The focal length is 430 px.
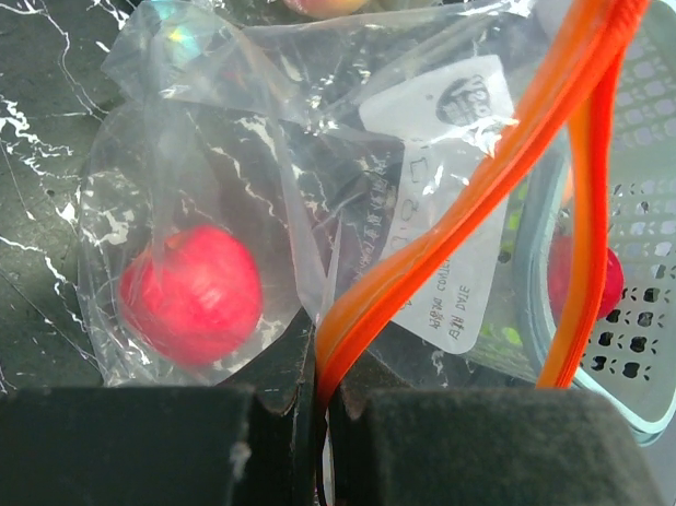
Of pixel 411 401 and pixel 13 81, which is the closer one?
pixel 411 401

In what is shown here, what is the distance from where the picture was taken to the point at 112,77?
10.65 inches

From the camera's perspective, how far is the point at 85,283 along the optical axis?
10.21 inches

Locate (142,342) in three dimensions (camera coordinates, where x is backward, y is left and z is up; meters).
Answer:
(-0.270, 0.125, -0.057)

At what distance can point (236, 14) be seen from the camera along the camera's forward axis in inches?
12.46

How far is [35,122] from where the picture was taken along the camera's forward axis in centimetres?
24.8

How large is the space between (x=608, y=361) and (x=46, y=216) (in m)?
0.416

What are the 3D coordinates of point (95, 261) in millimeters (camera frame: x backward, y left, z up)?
(-263, 152, -5)

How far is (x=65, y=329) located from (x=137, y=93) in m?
0.159

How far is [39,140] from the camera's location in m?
0.248

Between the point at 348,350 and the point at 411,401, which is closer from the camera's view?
the point at 411,401

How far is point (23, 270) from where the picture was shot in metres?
0.242

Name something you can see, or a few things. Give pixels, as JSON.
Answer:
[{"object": "smooth orange plastic zipper", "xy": [478, 201]}, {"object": "zip-top bag", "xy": [312, 113]}]

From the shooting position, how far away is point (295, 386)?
79mm

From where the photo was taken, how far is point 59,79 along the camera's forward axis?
25.5 cm

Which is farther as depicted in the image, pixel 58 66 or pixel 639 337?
pixel 639 337

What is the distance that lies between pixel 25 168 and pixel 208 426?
0.281m
